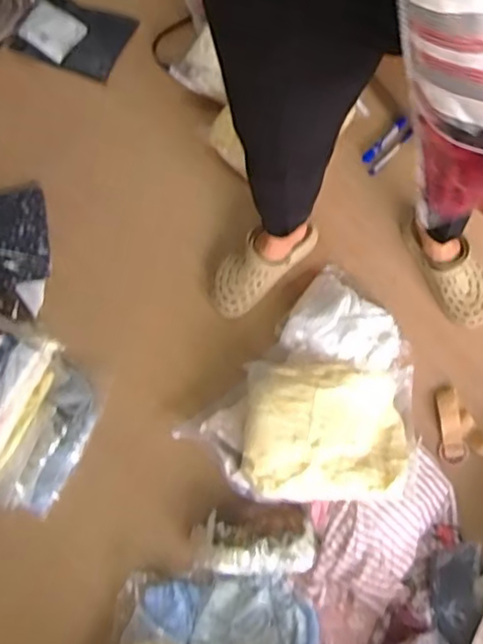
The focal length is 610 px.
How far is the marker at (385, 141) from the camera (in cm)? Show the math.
Opposite edges: (361, 158), (408, 120)
True size across the view ≈ 13.0 cm
Apparent size = √((408 − 361)² + (158 − 120)²) = 60 px
Depth = focal length × true size / apparent size = 610 × 13.0 / 60 = 132.2 cm
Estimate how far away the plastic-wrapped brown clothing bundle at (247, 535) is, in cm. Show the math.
Opposite edges: (191, 539), (317, 539)
True size across the view ≈ 23.0 cm
Apparent size = 317 − 191 = 126 px
Depth = focal length × true size / apparent size = 610 × 23.0 / 126 = 111.3 cm
